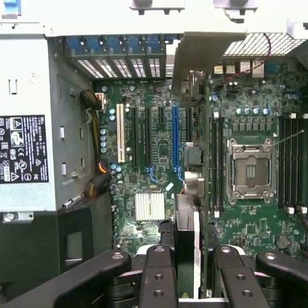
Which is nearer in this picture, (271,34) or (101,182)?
(271,34)

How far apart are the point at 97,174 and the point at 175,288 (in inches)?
12.85

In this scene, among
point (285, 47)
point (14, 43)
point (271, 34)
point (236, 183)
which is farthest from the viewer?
point (236, 183)

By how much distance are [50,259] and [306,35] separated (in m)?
0.337

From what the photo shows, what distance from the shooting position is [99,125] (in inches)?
15.26

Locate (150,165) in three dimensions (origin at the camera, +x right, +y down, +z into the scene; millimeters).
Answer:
(-4, 18, 386)

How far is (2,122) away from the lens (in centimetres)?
24.7

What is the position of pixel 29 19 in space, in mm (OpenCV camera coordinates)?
(-115, -125, 242)

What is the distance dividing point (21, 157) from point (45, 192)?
0.040m

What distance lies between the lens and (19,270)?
254 mm

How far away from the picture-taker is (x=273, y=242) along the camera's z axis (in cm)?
38.7

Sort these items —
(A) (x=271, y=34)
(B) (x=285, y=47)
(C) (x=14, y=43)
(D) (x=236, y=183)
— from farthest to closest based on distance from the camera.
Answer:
1. (D) (x=236, y=183)
2. (B) (x=285, y=47)
3. (A) (x=271, y=34)
4. (C) (x=14, y=43)

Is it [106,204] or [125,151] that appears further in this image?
[125,151]

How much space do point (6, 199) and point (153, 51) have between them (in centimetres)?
21.0

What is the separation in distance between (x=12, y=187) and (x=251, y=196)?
31.6 centimetres

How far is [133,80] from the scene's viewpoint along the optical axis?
0.384 meters

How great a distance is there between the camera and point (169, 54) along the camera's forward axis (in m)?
0.275

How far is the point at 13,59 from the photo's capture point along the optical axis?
244 millimetres

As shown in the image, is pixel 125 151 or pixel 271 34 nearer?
pixel 271 34

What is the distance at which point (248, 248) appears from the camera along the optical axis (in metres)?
0.389

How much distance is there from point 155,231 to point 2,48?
0.299 meters

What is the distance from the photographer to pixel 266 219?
385mm

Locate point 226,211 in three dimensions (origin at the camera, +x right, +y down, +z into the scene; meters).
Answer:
(0.114, 0.090, 0.387)
